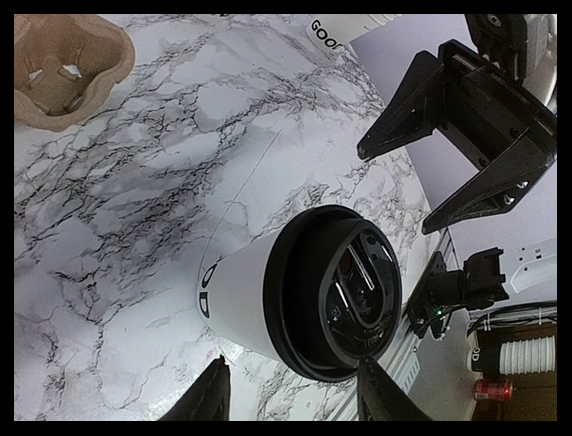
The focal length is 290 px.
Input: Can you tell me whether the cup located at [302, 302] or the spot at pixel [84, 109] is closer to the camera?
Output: The cup located at [302, 302]
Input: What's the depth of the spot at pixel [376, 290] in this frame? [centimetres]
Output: Approx. 13.6 cm
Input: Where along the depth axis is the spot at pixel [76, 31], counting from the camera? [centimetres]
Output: Approx. 13.8 cm
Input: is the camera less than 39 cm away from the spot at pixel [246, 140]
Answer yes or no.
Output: Yes
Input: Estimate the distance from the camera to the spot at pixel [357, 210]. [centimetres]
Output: Approx. 36.5 cm
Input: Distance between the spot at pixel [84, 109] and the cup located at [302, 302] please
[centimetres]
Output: Approx. 16.5 cm
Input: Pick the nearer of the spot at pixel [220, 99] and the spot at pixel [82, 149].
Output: The spot at pixel [82, 149]
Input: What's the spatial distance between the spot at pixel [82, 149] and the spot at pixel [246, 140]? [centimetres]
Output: Approx. 15.2 cm
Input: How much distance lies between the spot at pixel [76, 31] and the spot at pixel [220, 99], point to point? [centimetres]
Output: Approx. 15.2 cm
